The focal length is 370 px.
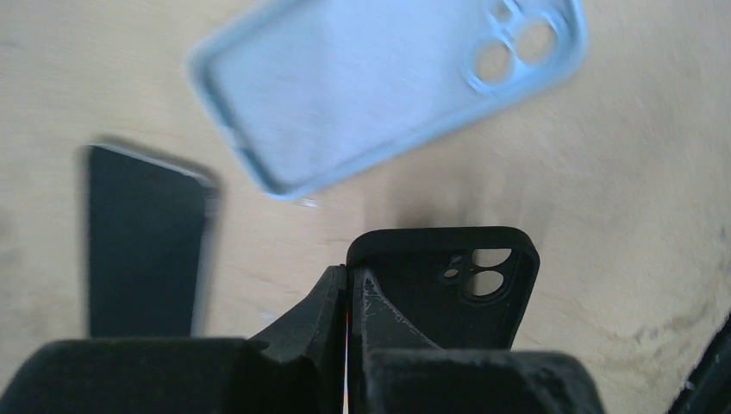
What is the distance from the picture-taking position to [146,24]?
0.161 metres

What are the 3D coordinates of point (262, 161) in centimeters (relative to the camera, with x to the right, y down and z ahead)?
(-5.3, -2.4, 18.0)

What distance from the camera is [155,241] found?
20.1 cm

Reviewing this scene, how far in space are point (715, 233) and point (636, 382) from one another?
10.3cm

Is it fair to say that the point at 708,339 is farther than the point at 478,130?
Yes

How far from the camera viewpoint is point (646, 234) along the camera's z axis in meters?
0.180

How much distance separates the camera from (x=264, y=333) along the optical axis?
0.268ft

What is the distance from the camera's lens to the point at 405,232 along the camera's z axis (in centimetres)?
13.9

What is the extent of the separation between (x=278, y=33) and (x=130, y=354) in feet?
0.496

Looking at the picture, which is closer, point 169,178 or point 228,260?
point 169,178

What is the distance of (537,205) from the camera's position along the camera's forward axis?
179mm

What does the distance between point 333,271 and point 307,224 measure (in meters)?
0.069

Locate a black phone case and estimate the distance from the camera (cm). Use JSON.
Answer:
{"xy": [457, 289], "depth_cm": 15.2}

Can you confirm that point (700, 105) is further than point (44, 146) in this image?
No

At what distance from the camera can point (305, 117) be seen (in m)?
0.168

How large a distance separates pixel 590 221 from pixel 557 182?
28 mm

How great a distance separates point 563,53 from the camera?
14.6 cm

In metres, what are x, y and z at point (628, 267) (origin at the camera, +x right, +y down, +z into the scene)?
(0.133, 0.029, 0.189)
